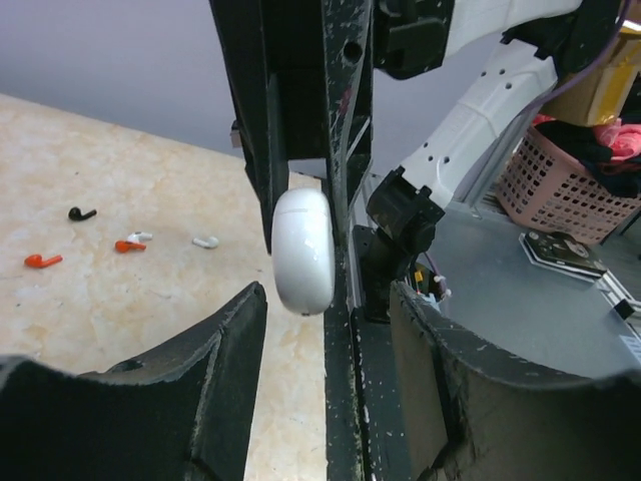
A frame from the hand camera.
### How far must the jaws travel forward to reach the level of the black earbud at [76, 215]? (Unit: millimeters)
About 240 millimetres.

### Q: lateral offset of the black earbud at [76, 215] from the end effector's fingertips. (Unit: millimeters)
Left: 304 millimetres.

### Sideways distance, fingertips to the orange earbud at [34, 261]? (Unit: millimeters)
Left: 302 millimetres.

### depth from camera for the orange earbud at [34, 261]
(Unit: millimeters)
About 399 millimetres.

